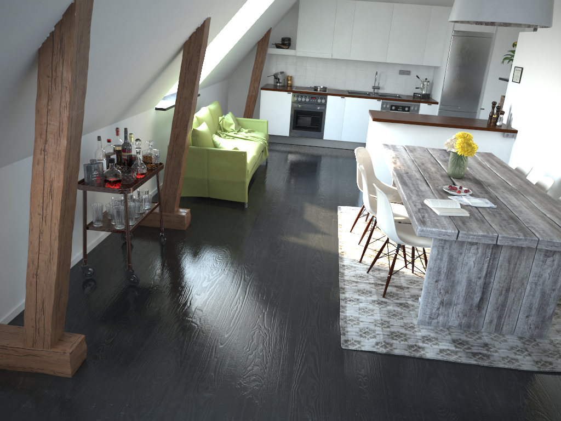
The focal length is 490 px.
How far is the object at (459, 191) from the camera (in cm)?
352.8
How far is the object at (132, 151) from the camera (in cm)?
363.8
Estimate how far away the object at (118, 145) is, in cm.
379.2
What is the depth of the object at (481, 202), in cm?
333.7
